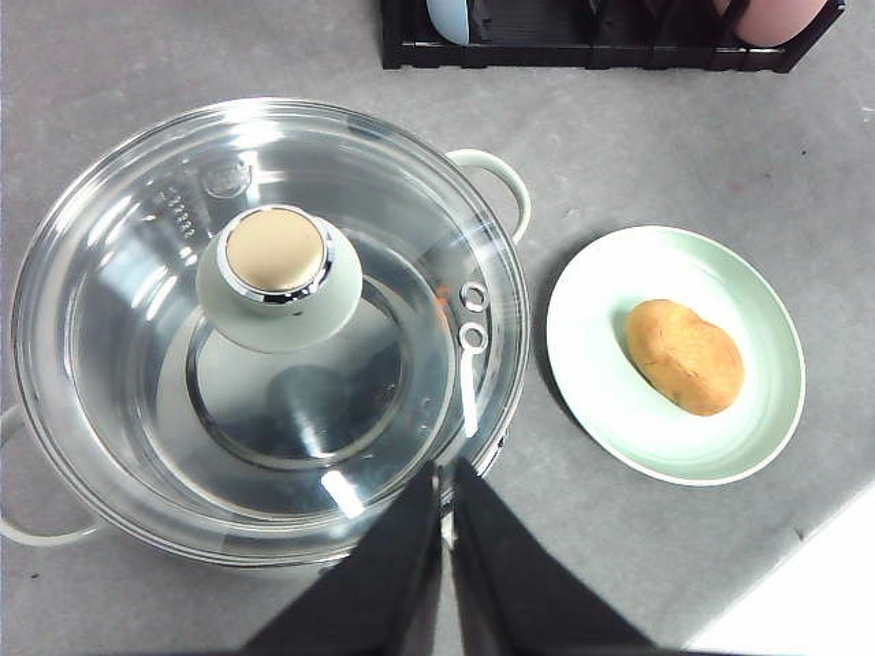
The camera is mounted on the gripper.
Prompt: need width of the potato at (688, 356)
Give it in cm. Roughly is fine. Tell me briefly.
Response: To fit around the potato at (688, 356), the fingers should spread 6 centimetres.

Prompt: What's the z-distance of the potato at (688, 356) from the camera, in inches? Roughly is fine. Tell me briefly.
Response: From the lens, the potato at (688, 356) is about 18 inches away.

